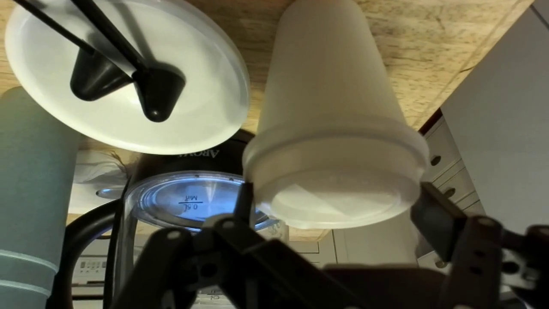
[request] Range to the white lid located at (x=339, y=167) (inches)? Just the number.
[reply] 4.7
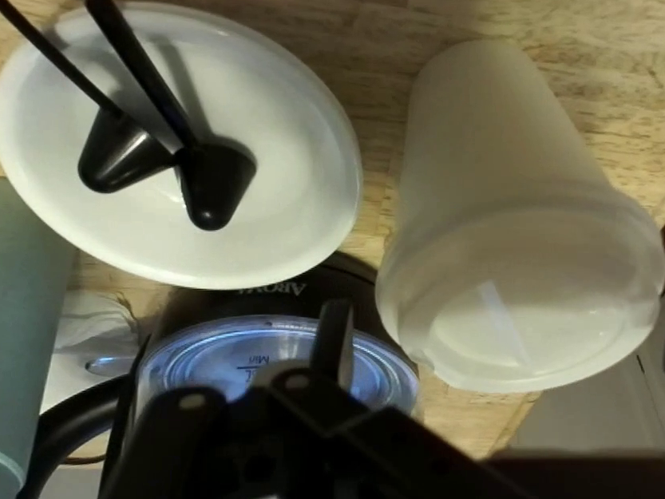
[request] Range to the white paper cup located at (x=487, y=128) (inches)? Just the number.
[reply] 6.9
